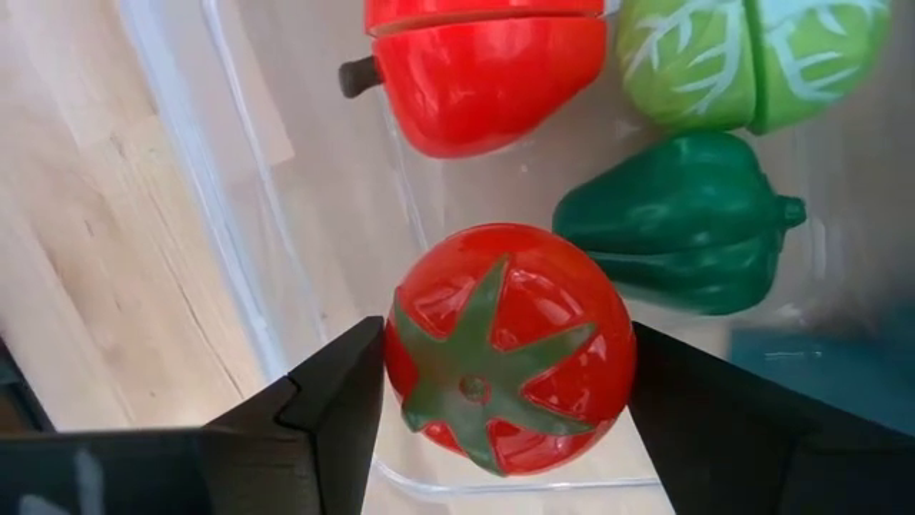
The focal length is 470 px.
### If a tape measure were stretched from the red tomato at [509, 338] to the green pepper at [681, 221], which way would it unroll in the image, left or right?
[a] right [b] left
a

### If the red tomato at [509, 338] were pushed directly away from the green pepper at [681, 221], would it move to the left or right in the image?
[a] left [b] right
a

